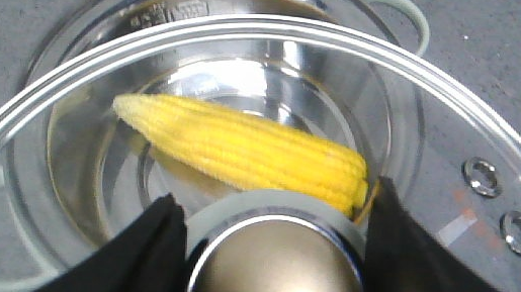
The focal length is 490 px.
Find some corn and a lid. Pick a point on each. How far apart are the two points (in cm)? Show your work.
Corn: pixel (249, 152), depth ≈ 28.5 cm
Lid: pixel (58, 175), depth ≈ 30.5 cm
Difference in the image plane ≈ 11.9 cm
Depth difference = 30.5 − 28.5 = 2.0 cm
Total distance = √(difference in the image plane² + depth difference²) = √(11.9² + 2.0²) = 12.1 cm
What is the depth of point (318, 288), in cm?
10.3
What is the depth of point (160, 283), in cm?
9.7
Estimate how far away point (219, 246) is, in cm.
10.6
